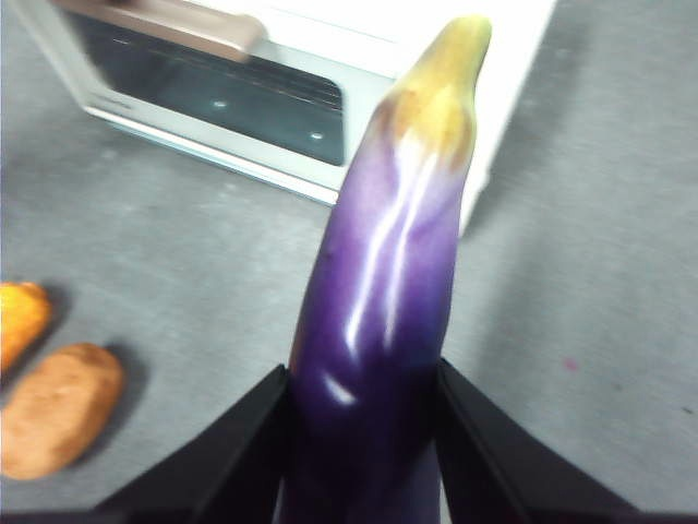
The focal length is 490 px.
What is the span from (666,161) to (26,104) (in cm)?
63.3

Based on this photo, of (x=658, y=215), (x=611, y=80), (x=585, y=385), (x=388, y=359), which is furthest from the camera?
(x=611, y=80)

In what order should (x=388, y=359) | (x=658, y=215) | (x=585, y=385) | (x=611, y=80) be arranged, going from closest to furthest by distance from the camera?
(x=388, y=359) < (x=585, y=385) < (x=658, y=215) < (x=611, y=80)

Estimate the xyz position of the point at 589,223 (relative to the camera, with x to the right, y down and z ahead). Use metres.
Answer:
(0.208, -0.033, 0.442)

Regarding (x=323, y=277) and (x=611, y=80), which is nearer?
(x=323, y=277)

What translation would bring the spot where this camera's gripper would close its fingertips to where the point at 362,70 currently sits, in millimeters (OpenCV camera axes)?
(2, -138, 158)

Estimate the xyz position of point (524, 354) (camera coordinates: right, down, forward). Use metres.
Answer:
(0.131, 0.074, 0.389)

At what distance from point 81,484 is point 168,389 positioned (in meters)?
0.083

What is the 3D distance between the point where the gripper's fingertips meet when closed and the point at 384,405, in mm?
28

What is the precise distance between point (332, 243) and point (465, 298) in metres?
0.326

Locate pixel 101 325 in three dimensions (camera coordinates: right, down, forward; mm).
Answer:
(-204, 52, 395)

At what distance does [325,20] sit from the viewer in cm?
26.1

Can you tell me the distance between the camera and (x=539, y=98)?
1.661ft

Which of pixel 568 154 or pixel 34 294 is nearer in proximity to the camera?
pixel 34 294

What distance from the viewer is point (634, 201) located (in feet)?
1.484

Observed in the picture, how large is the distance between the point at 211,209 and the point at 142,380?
157 mm

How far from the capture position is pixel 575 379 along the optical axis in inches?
14.96

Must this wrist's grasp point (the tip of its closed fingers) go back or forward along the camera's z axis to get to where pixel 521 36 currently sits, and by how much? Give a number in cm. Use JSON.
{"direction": "forward", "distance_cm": 12.7}

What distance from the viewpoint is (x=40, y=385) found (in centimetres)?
32.3

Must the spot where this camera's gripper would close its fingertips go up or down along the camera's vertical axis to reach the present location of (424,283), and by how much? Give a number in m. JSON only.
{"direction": "up", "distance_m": 0.025}

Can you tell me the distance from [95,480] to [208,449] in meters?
0.332

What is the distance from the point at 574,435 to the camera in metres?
0.362

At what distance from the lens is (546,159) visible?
0.473 m

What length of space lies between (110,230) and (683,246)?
50.2cm

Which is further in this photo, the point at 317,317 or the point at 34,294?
the point at 34,294

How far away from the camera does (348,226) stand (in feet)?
0.321

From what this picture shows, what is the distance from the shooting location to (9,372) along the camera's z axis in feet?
1.241
